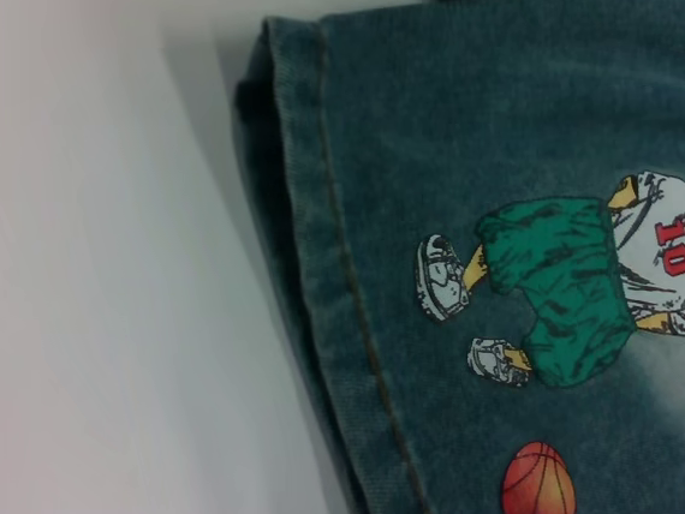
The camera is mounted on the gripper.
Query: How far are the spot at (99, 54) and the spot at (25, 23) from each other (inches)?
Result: 0.7
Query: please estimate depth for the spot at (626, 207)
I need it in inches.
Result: 10.4
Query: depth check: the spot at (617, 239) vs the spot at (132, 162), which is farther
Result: spot at (617, 239)
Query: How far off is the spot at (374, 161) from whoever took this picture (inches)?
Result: 8.4
